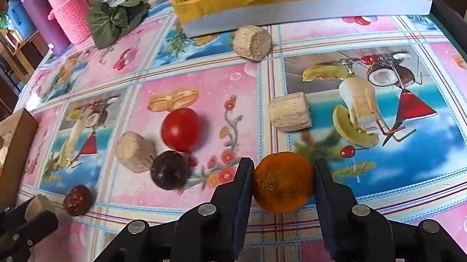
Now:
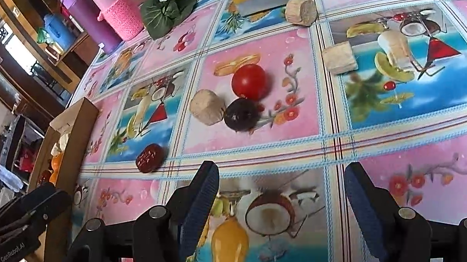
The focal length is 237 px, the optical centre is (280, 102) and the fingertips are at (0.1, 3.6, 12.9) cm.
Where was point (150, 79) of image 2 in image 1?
[86, 99]
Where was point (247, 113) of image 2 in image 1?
[175, 172]
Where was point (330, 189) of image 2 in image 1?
out of view
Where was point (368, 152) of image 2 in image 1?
[314, 236]
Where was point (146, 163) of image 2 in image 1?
[73, 207]
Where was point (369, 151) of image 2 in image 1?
[315, 235]
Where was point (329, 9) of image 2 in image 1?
[286, 41]
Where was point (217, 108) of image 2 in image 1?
[144, 157]
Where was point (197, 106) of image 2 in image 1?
[122, 151]
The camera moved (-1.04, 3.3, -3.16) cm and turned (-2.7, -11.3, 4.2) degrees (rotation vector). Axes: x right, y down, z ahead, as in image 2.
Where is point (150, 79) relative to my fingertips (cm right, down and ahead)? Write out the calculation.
In image 1: (86, 99)
Lens distortion: too large to triangulate
Depth by eye ≈ 29.7 cm
Right of the camera ≈ -18.3 cm
Down from the camera ≈ -3.3 cm
Offset = (right, down, depth) − fingertips = (-18.3, -3.3, 29.7) − (0.1, 3.6, 12.9) = (-18.4, -6.9, 16.8) cm
Would the fingertips close on that exact spot? no
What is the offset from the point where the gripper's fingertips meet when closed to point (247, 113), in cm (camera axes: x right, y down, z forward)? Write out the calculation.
In image 1: (175, 172)
Lens distortion: too large to triangulate
Depth by eye ≈ 17.9 cm
Right of the camera = (x − centre x) × depth / focal length = (247 − 280) × 17.9 / 237 = -2.5 cm
Down from the camera = (y − centre y) × depth / focal length = (113 − 102) × 17.9 / 237 = 0.8 cm
Offset = (right, down, depth) − fingertips = (-2.5, 0.8, 17.9) − (0.1, 3.6, 12.9) = (-2.6, -2.8, 5.0) cm
Would the fingertips close on that exact spot? no
